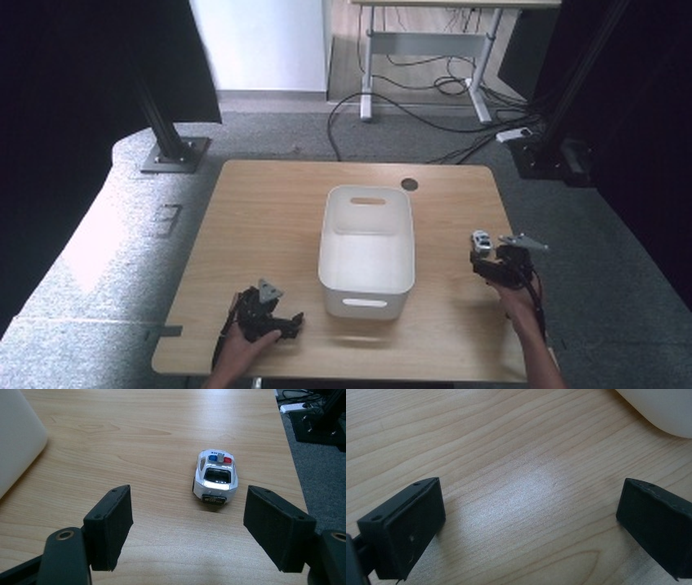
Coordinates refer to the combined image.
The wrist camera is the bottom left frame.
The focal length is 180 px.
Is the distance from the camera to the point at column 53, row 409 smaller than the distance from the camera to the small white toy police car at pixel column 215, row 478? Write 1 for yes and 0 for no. 0
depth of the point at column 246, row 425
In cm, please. roughly 24.7 centimetres
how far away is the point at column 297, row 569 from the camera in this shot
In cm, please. roughly 7.0 centimetres
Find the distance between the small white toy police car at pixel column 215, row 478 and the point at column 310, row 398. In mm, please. roughly 1753 millimetres
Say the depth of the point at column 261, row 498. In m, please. roughly 0.084 metres
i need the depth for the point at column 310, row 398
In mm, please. roughly 1389 millimetres
